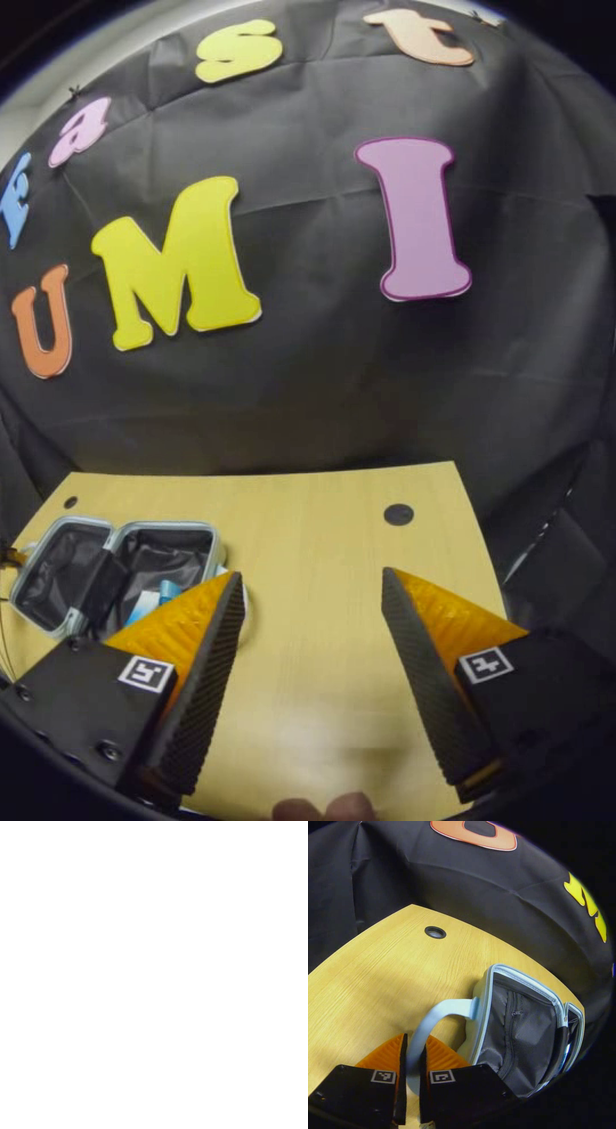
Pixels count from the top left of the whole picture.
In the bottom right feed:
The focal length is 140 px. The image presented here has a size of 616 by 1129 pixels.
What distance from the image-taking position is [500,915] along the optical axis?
0.357 metres

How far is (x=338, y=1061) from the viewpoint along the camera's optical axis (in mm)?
74

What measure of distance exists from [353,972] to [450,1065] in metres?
0.189

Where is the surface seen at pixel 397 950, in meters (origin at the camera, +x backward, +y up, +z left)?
(-0.216, 0.050, 0.112)

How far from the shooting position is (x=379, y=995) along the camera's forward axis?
0.154 metres

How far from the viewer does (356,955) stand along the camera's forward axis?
0.561 ft

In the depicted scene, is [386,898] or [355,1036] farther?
[386,898]

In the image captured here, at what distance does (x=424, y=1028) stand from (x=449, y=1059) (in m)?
0.044

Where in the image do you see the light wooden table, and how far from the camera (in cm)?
[348,992], 13.3 cm

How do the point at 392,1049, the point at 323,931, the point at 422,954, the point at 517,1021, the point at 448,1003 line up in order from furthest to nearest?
the point at 323,931, the point at 422,954, the point at 517,1021, the point at 448,1003, the point at 392,1049

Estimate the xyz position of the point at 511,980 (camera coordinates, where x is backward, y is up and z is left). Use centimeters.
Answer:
(-21.2, -0.9, -8.1)

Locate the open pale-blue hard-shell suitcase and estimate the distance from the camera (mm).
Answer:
[520, 1026], 188 mm

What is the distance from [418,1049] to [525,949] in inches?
17.67

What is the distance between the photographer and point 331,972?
13.2cm

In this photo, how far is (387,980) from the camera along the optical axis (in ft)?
0.570

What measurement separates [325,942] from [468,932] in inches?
21.47

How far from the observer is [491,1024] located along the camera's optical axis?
17.5cm

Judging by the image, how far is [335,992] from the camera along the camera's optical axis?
122 millimetres
